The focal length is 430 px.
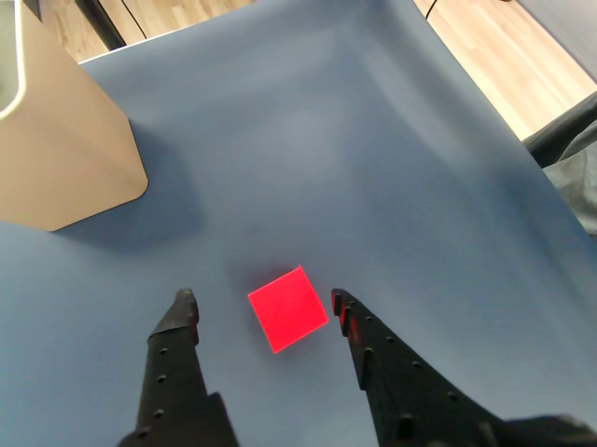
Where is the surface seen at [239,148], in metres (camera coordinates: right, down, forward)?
(-0.028, -0.035, 0.234)

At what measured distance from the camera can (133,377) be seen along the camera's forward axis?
0.188m

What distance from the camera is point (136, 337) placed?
0.641ft

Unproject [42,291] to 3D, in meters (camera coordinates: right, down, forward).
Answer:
(-0.137, 0.045, 0.200)

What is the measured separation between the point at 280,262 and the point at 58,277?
0.403 ft

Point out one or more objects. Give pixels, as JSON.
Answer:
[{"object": "cube", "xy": [289, 308]}, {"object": "wooden floor", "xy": [504, 56]}]

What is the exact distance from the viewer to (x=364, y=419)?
0.183m

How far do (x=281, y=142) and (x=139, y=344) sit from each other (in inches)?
5.26

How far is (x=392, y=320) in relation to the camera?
204 mm

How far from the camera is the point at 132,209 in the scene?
0.220m

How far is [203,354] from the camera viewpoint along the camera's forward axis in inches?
7.66

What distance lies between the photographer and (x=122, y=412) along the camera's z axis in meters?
0.180

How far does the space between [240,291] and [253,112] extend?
0.105m

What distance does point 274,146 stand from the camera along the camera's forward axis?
235 mm
